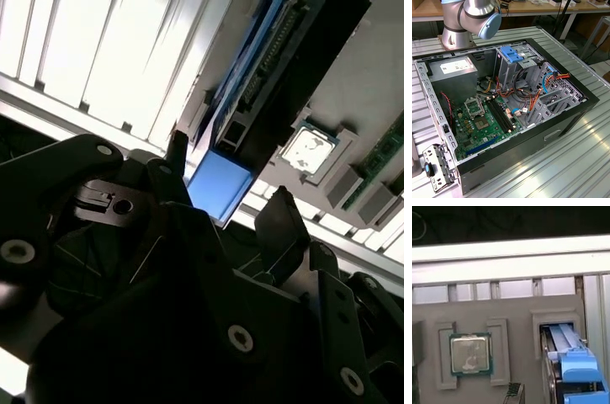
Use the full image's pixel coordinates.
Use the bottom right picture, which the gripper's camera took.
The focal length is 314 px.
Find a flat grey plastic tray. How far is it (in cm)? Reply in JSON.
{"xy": [427, 310], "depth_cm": 28.2}
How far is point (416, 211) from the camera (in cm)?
111.2
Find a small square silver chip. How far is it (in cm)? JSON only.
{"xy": [470, 354], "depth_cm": 27.3}
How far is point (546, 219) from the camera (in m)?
1.131
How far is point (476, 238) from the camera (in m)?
1.124
